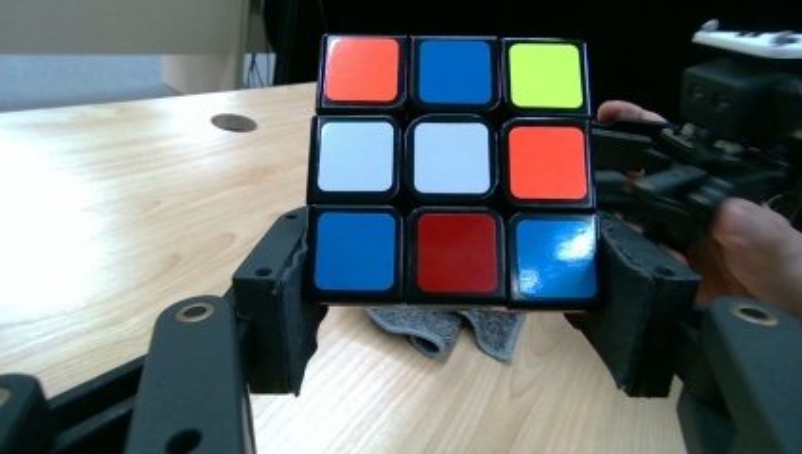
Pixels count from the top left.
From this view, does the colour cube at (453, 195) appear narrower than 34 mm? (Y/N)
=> N.
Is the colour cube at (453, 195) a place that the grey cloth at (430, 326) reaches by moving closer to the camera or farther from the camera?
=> Closer.
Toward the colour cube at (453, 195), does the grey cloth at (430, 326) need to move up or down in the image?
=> Up.
